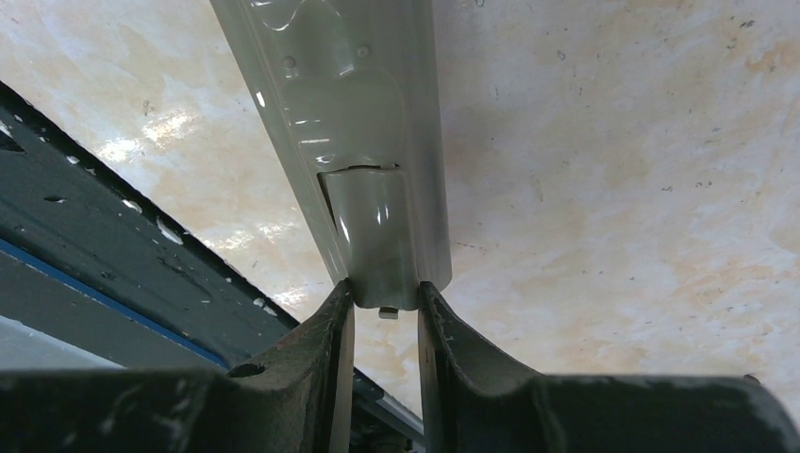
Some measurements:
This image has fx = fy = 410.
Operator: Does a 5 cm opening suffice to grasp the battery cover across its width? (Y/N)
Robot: Y
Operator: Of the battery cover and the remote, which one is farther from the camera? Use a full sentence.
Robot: Of the remote and the battery cover, the camera is farther from the battery cover.
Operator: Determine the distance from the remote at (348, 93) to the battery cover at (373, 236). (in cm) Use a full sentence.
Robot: The Euclidean distance from the remote to the battery cover measures 4.6 cm.
